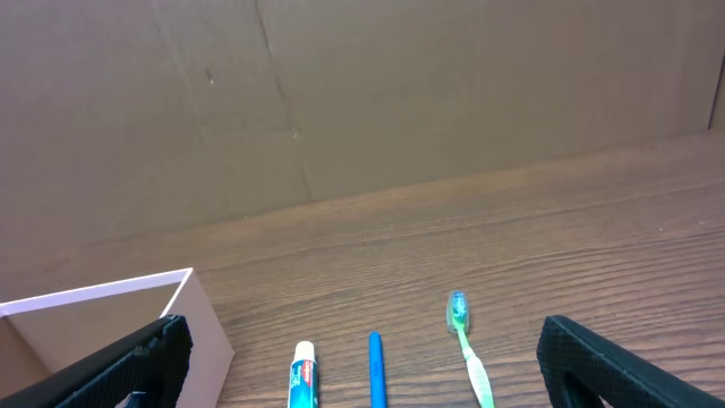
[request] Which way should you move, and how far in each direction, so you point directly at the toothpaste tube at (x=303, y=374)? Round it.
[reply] Left: 5 centimeters / down: 17 centimeters.
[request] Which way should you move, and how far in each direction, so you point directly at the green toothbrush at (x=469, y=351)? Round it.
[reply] Right: 9 centimeters / down: 16 centimeters.
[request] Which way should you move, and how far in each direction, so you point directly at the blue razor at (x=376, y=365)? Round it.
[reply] Right: 1 centimeter / down: 17 centimeters.
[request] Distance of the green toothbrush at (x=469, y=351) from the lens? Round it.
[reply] 29 centimeters.
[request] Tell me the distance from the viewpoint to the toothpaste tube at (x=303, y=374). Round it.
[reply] 29 centimeters.
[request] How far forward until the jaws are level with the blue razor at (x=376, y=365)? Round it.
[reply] 14 centimeters.
